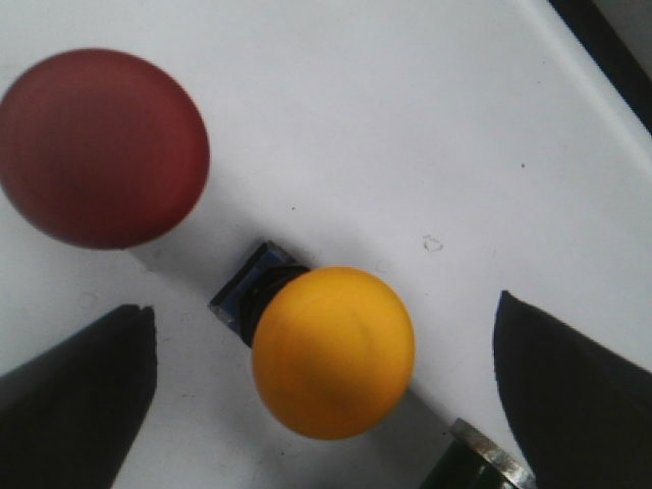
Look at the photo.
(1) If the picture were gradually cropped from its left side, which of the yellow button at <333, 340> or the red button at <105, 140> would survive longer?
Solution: the yellow button
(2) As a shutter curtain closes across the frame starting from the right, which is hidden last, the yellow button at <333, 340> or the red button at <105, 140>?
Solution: the red button
